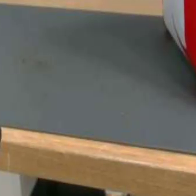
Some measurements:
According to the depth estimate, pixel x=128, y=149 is 9.0 in from the camera.
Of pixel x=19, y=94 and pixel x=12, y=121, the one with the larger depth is pixel x=19, y=94.
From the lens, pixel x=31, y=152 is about 9.1 in away.
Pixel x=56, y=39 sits 17.4 in from the camera.
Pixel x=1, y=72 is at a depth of 13.2 in.
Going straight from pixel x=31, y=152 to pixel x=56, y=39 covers 9.2 in.
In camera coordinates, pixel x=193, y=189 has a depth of 8.4 in.
